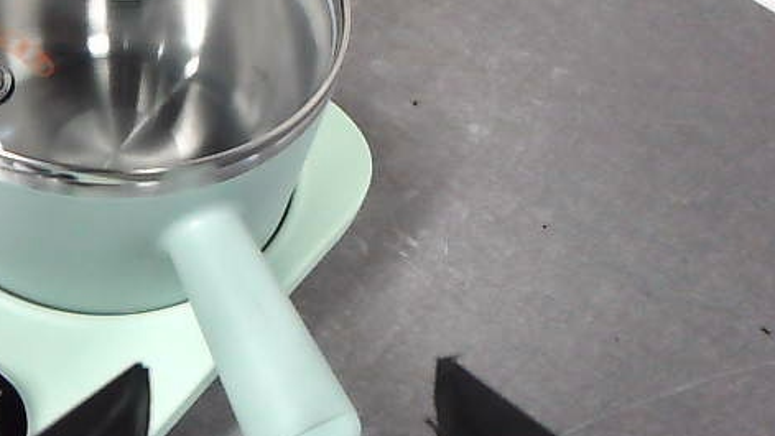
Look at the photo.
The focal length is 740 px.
In the image, to point at the lid at [158, 88], up or down for the end effector?
Up
What would it take, sideways and vertically, for the arm to point at the pot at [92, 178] (centimetres)?
Left 5.5 cm, then up 0.7 cm
Determine the left-right offset of the lid at [158, 88] from the fingertips. Give it in centimetres.
Left 4.4 cm
Estimate how much forward motion is left before the fingertips draw even with the pot. Give it in centimetres.
About 8.7 cm
In the approach direction, what's the distance between the fingertips and the lid at [158, 88] (centimetres)?
About 13.6 cm
